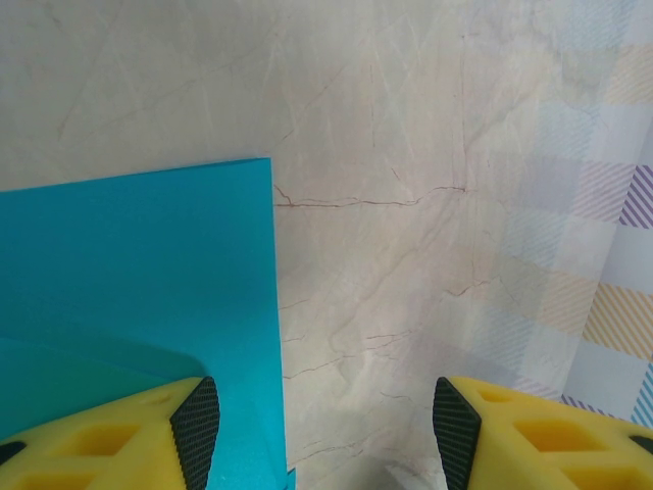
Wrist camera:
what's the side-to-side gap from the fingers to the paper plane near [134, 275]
36 mm left
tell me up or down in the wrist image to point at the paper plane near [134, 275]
up
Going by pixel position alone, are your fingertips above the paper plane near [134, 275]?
no
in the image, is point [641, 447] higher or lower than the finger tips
lower
